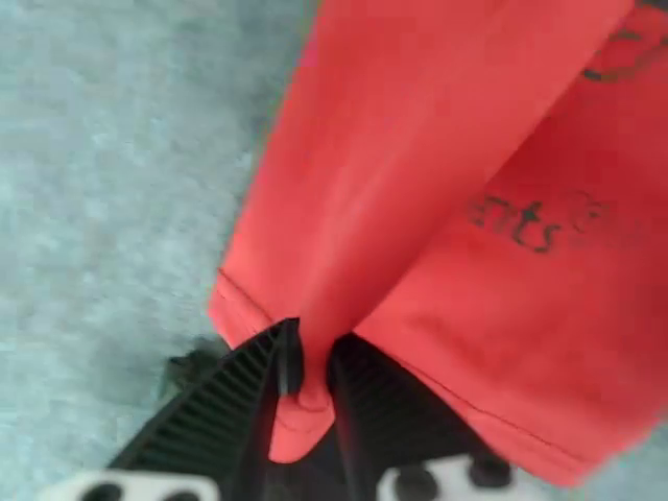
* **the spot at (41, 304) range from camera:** 0.234 m.
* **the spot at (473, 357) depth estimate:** 0.166 m.
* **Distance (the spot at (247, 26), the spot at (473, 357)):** 0.148 m.
